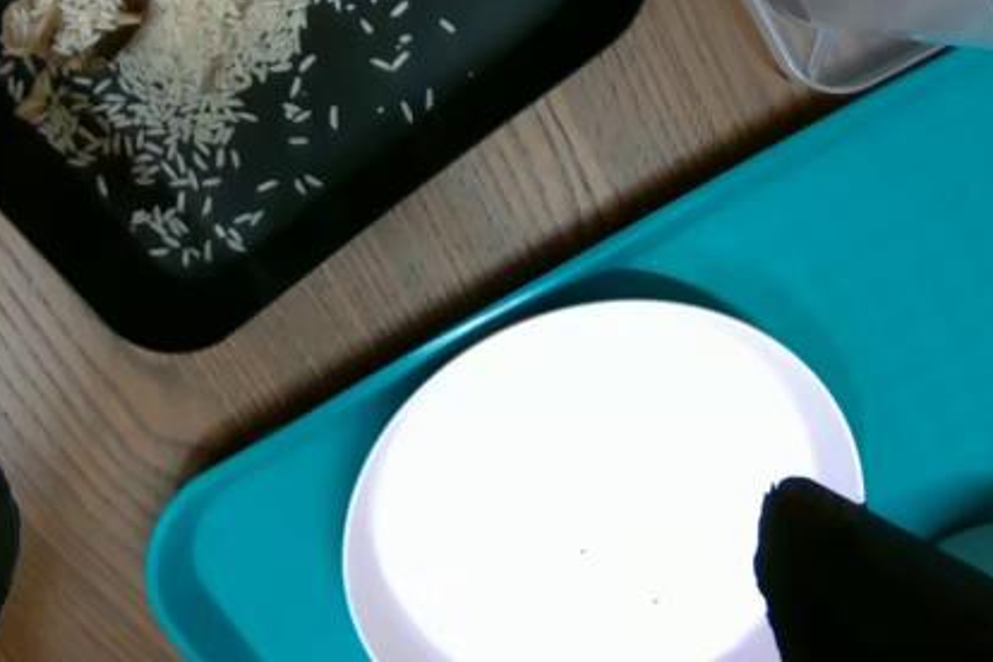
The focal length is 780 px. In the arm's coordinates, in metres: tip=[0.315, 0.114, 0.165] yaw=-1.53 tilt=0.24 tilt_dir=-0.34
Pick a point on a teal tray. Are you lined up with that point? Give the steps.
Teal tray: at (924, 241)
Where the gripper would land: (346, 225)
Gap right in the picture ≈ 0.207 m
Gap up in the picture ≈ -0.011 m
Picture right, in the arm's axes = (cos(yaw), sin(yaw)) = (cos(-1.53), sin(-1.53)) = (0.041, -0.999)
Picture up, in the arm's axes = (-sin(yaw), cos(yaw)) = (0.999, 0.041)
Move = gap right × picture right + gap up × picture up = 0.207 × (0.041, -0.999) + (-0.011) × (0.999, 0.041) = (-0.003, -0.207) m
Target = tip + move = (0.315, 0.114) + (-0.003, -0.207) = (0.312, -0.093) m
Length of the move = √((-0.003)² + (-0.207)²) = 0.207 m
Lined up (within 0.02 m)? 0.207 ≥ 0.02, so no
